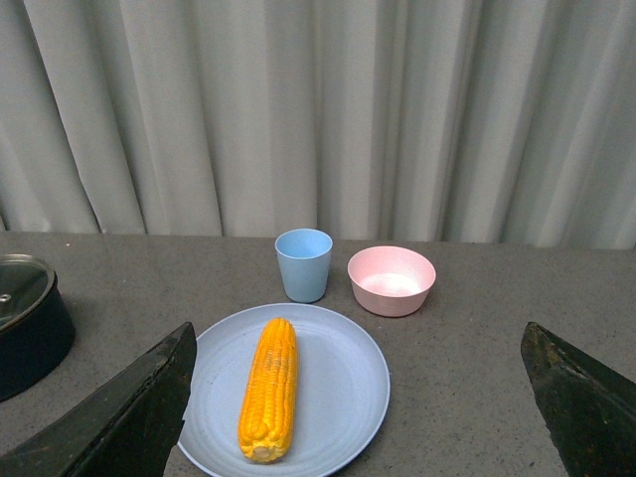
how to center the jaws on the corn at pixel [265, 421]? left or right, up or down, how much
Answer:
left: 54 millimetres, down: 232 millimetres
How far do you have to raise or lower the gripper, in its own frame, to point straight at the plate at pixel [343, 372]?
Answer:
down: 276 millimetres
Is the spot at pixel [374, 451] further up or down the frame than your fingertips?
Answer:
down
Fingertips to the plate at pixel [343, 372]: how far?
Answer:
363 millimetres
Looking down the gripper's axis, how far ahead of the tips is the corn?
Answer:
140 millimetres
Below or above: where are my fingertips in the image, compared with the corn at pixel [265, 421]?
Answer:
above
